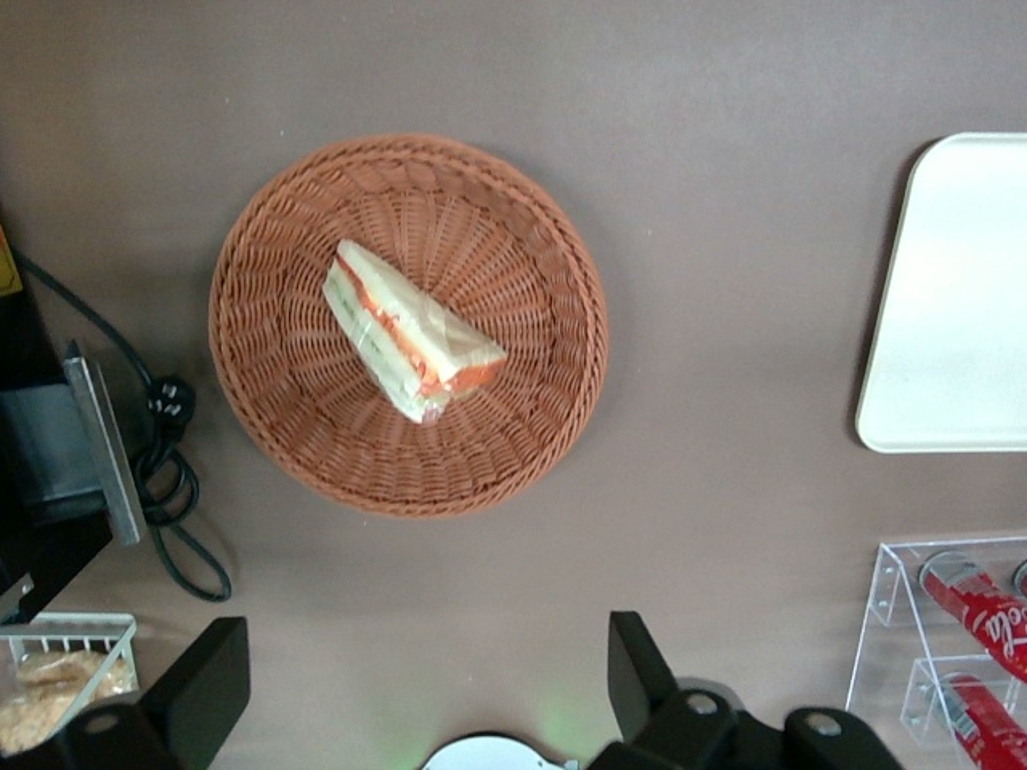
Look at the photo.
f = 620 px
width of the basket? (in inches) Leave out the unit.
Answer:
11.5
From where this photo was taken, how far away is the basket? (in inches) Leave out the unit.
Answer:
19.2
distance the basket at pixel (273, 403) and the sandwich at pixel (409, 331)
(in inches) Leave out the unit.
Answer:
5.3
